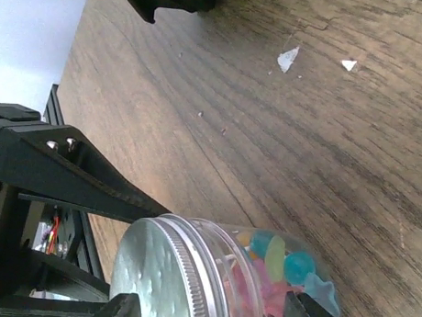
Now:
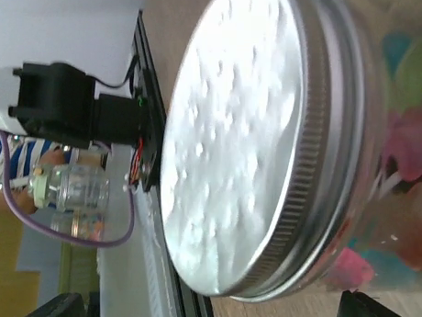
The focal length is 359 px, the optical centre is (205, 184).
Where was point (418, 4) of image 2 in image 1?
[275, 183]
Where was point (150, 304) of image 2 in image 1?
out of view
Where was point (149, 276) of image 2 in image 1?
out of view
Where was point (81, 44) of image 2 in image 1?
out of view
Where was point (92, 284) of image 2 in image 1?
out of view
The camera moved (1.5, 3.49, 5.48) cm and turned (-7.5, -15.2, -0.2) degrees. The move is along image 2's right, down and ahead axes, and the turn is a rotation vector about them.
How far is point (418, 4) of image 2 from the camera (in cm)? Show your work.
Match in image 1: (275, 183)
Lens distortion: small
With the camera's turn undone = (275, 183) rotated by (7.5, 15.2, 0.2) degrees = (383, 134)
Shift in y = 134 - 4 = 130 px
Pixels from centre = 134 - 184 = -50 px
Depth = (focal length · move down - pixels from centre · move ahead) / shift = (359 · 3.49 - (-50) · 5.48) / 130 = (1252.91 - (-274)) / 130 = 1526.91 / 130 = 11.7 cm
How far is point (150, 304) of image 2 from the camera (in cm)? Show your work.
Match in image 1: out of view, so can't triangulate
Depth ≈ 38.6 cm
